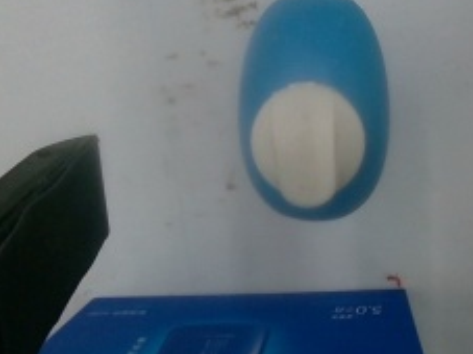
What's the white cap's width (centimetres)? The white cap: about 3.2 cm.
